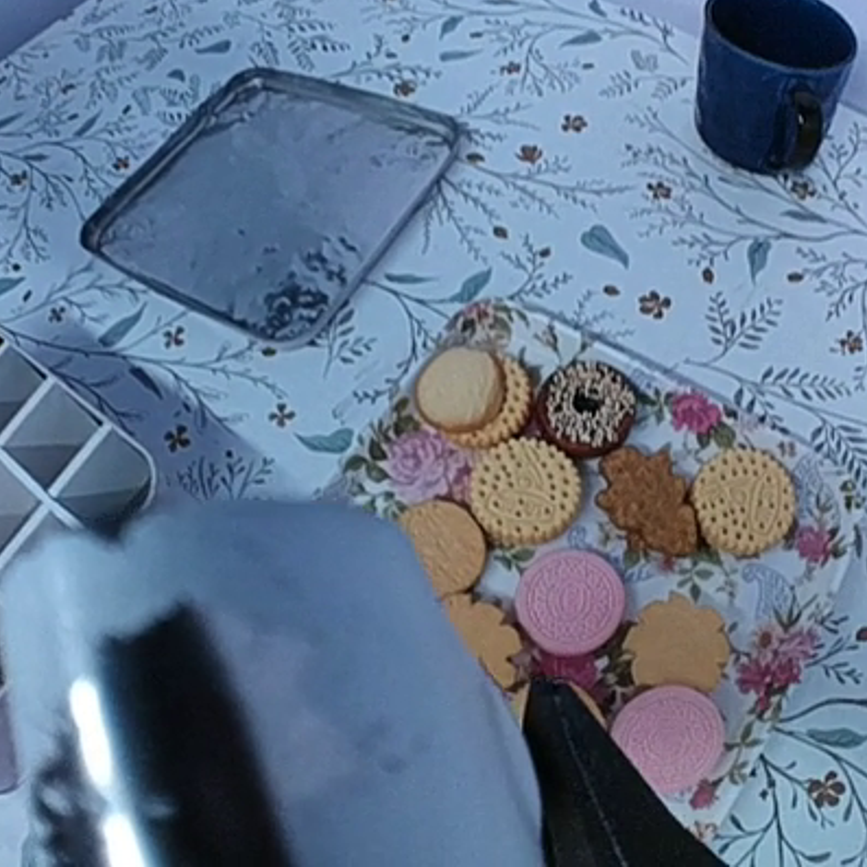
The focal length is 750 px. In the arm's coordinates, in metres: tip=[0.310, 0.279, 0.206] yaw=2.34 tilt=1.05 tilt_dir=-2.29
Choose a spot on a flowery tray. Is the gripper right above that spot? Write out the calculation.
Flowery tray: at (776, 595)
Going straight down, the gripper lands at: (470, 759)
Gap right in the image ≈ 0.132 m
Gap up in the image ≈ 0.052 m
Image right, in the arm's axes = (cos(yaw), sin(yaw)) = (cos(2.34), sin(2.34)) = (-0.696, 0.718)
Image up, in the arm's axes = (-sin(yaw), cos(yaw)) = (-0.718, -0.696)
Move = gap right · image right + gap up · image up = 0.132 · (-0.696, 0.718) + 0.052 · (-0.718, -0.696) = (-0.129, 0.059) m
New position = tip + move = (0.310, 0.279) + (-0.129, 0.059) = (0.181, 0.338) m
Distance to move = √((-0.129)² + 0.059²) = 0.142 m
Lined up (within 0.02 m)? 0.142 ≥ 0.02, so no
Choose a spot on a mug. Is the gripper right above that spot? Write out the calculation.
Mug: at (752, 119)
Going straight down, the gripper lands at: (470, 759)
Gap right in the image ≈ 0.181 m
Gap up in the image ≈ 0.290 m
Image right, in the arm's axes = (cos(yaw), sin(yaw)) = (cos(2.34), sin(2.34)) = (-0.696, 0.718)
Image up, in the arm's axes = (-sin(yaw), cos(yaw)) = (-0.718, -0.696)
Move = gap right · image right + gap up · image up = 0.181 · (-0.696, 0.718) + 0.290 · (-0.718, -0.696) = (-0.334, -0.072) m
New position = tip + move = (0.310, 0.279) + (-0.334, -0.072) = (-0.024, 0.207) m
Distance to move = √((-0.334)² + (-0.072)²) = 0.342 m
Lined up (within 0.02 m)? 0.342 ≥ 0.02, so no
